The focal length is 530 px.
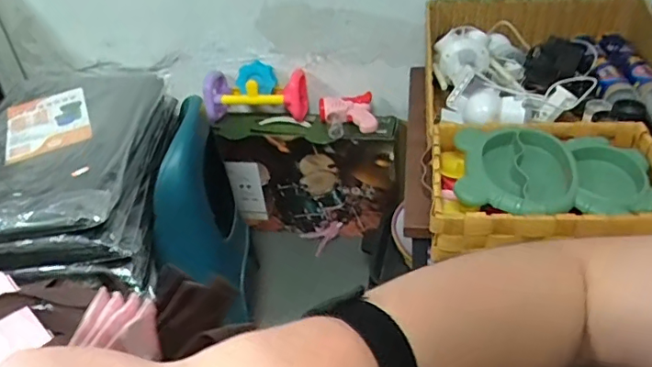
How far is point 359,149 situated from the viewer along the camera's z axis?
4.377 feet

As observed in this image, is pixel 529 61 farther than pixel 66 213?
Yes

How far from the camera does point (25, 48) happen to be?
143.9cm

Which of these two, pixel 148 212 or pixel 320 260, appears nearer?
pixel 148 212

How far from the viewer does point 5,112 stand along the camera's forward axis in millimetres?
1027

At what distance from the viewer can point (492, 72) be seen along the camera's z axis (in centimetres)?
112.0

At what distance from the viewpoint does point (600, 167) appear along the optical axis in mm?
779

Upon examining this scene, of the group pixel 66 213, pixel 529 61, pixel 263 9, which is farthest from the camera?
pixel 263 9

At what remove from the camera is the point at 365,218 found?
1467 millimetres

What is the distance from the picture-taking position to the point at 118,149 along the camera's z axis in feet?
3.04

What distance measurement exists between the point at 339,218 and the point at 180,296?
1.19m

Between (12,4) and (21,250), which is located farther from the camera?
(12,4)

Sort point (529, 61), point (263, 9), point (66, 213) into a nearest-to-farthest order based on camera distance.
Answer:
point (66, 213) < point (529, 61) < point (263, 9)

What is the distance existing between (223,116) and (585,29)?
3.253ft

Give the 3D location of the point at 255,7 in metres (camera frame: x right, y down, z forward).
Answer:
(-0.172, -0.431, 1.303)

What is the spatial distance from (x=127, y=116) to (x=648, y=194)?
0.86m

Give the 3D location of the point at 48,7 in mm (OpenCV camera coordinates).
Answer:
(-718, -455, 1374)

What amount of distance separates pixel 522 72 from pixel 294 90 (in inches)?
20.51

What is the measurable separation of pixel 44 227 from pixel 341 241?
2.675 ft

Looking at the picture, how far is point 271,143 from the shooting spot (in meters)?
1.35

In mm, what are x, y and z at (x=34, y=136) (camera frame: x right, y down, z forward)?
(-514, -83, 937)

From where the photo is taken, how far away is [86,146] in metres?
0.91

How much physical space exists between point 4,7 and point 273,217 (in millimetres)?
898
